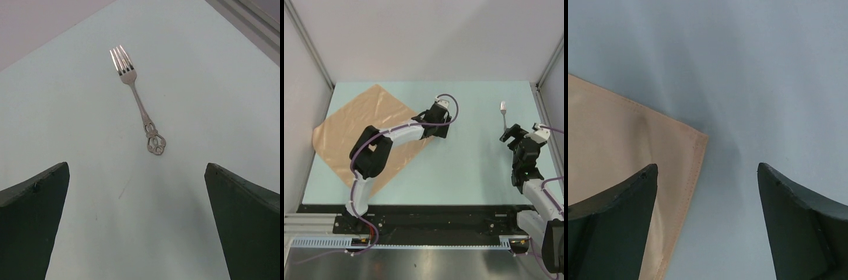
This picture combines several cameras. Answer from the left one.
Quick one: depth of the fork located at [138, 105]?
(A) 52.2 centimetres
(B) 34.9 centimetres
B
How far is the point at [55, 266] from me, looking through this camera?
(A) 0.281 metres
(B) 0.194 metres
A
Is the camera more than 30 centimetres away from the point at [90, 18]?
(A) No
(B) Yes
B
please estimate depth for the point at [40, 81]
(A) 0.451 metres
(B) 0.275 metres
A
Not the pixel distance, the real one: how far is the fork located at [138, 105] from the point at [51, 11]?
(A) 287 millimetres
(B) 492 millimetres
A
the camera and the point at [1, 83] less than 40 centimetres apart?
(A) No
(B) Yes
A
